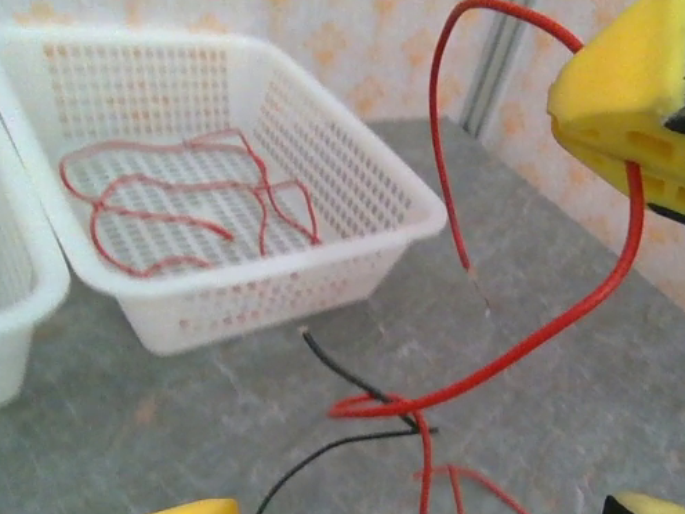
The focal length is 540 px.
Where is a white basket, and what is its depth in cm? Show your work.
Pixel: (73, 87)
Edge pixels: (62, 28), (326, 309)
Span in the image = sqrt((326 - 62)^2 + (309 - 28)^2) = 386 px
Real span ≈ 34.3 cm
Depth = focal length * real span / span in the image = 540 * 34.3 / 386 = 48.0 cm
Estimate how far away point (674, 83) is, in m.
0.11
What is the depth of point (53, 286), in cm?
27.4
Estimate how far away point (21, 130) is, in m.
0.36
